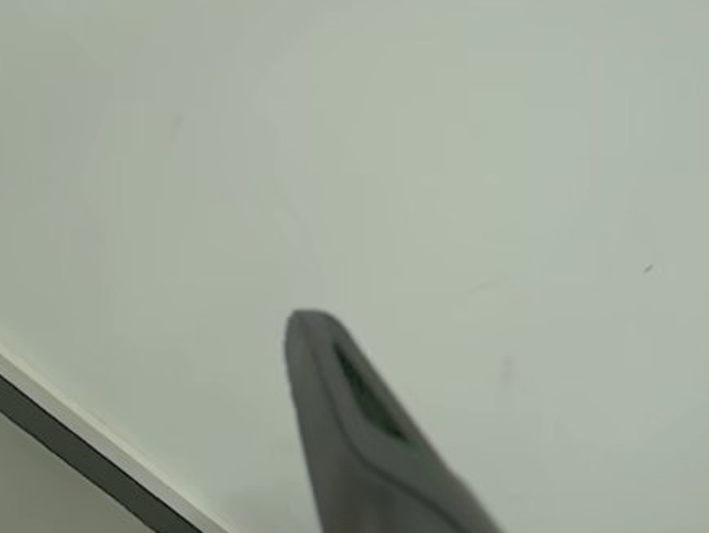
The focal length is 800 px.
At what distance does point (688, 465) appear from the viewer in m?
0.98

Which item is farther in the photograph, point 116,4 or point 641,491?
point 641,491

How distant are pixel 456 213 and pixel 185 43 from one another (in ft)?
0.96

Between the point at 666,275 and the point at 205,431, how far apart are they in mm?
471

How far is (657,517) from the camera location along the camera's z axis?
3.333 ft

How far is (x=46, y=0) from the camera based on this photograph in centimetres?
61.1

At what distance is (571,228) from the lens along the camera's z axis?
31.71 inches

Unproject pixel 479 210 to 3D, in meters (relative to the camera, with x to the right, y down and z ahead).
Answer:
(0.107, -0.050, 0.781)

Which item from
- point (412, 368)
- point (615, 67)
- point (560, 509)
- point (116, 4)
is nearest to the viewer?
point (116, 4)

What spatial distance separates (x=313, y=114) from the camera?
0.70 m

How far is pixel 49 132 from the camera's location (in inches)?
26.20

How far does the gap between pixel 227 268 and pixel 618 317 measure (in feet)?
1.25

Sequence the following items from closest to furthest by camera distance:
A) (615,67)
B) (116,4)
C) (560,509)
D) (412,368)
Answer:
1. (116,4)
2. (615,67)
3. (412,368)
4. (560,509)

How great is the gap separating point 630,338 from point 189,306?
0.43 metres

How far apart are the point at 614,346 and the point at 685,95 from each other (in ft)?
0.84

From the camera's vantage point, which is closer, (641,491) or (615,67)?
(615,67)

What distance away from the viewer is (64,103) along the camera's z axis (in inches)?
25.80

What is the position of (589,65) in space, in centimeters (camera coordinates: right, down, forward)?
(18.5, -16.4, 73.0)

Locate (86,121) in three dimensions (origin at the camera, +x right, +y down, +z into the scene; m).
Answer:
(-0.229, -0.130, 0.667)

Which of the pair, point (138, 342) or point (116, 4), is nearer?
point (116, 4)

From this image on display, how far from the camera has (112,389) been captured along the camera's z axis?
81.4 cm

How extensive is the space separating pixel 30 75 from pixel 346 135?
28.1 cm

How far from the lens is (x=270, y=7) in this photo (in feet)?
2.14
